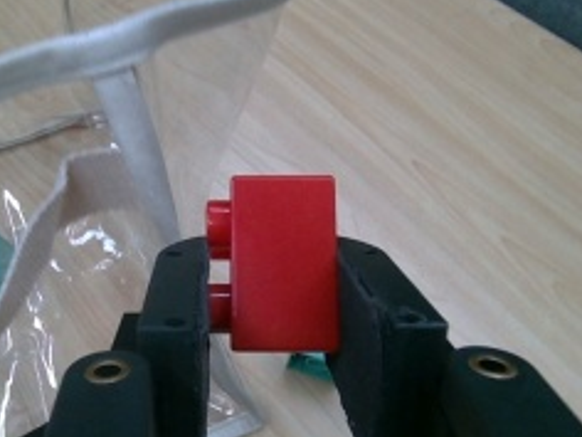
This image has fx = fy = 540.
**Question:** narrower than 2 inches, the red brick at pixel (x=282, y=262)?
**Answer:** Yes

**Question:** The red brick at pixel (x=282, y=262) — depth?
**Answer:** The distance from the camera to the red brick at pixel (x=282, y=262) is 9.7 centimetres.

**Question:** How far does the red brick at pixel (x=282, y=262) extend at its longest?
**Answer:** A ruler laid along the red brick at pixel (x=282, y=262) would read about 3.2 centimetres.

